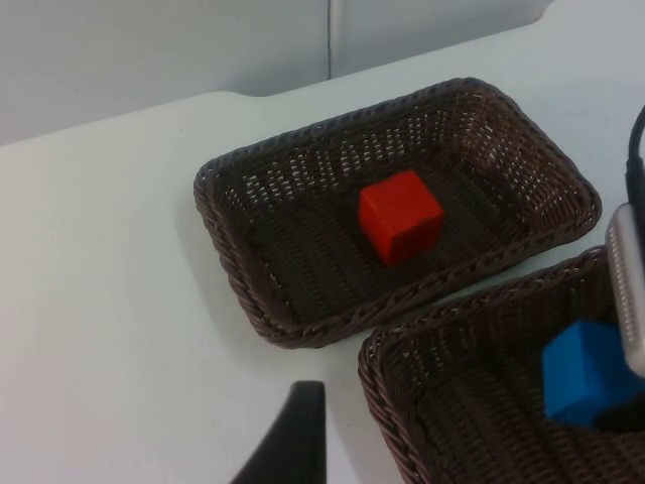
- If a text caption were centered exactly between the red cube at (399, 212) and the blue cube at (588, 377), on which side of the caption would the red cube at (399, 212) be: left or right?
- left
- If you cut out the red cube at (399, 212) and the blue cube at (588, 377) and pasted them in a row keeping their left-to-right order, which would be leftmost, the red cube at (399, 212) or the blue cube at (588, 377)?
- the red cube
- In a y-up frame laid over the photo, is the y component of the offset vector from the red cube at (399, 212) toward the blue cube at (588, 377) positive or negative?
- negative
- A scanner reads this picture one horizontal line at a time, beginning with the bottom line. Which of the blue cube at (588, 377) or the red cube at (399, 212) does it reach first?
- the blue cube
